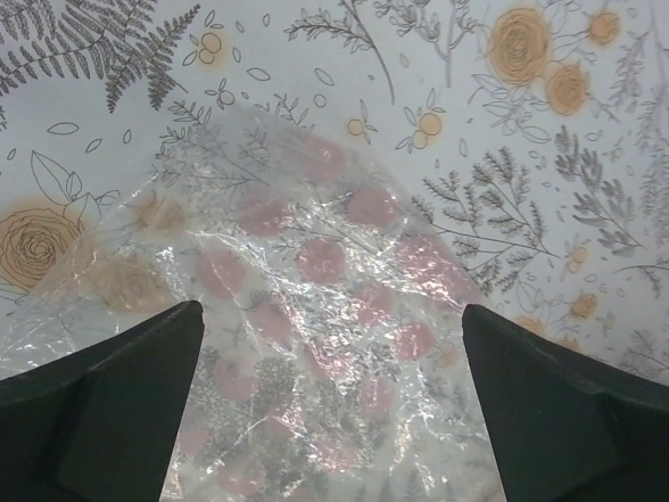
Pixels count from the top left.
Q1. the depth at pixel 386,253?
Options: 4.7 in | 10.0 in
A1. 10.0 in

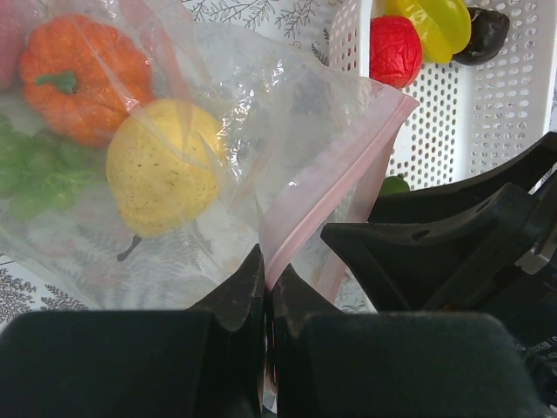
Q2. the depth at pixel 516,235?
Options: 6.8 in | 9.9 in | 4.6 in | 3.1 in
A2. 4.6 in

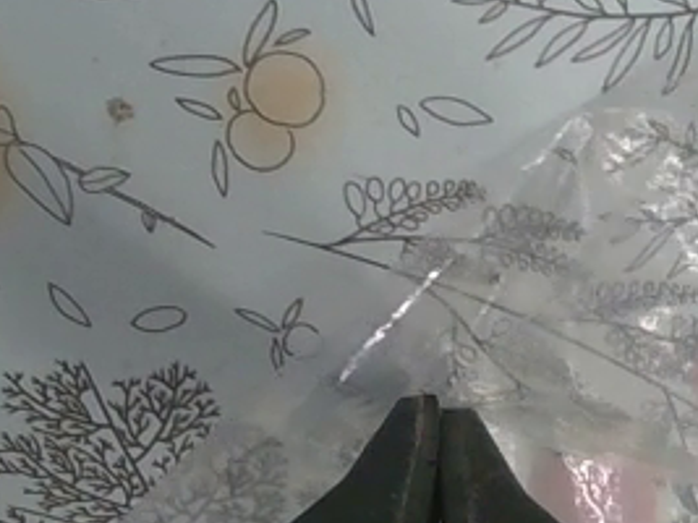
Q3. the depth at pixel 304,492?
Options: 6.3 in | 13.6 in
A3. 6.3 in

